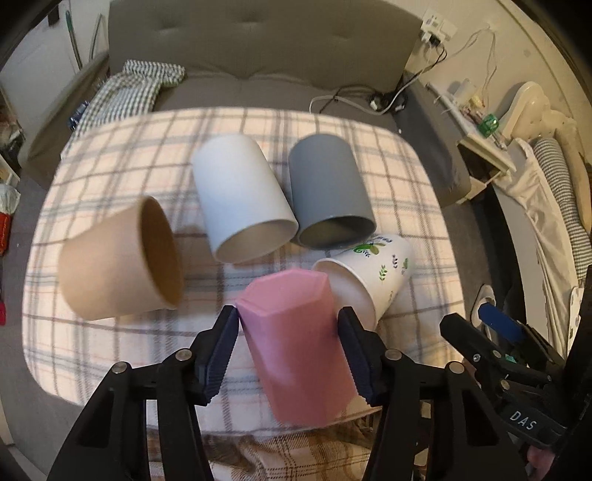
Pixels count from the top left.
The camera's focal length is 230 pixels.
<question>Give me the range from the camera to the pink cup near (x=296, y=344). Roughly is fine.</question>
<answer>Around 11 cm.</answer>
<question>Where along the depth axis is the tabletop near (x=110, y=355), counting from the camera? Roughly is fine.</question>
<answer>Looks like 15 cm.</answer>
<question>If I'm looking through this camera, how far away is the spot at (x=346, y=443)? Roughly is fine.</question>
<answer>It's roughly 17 cm from the lens.</answer>
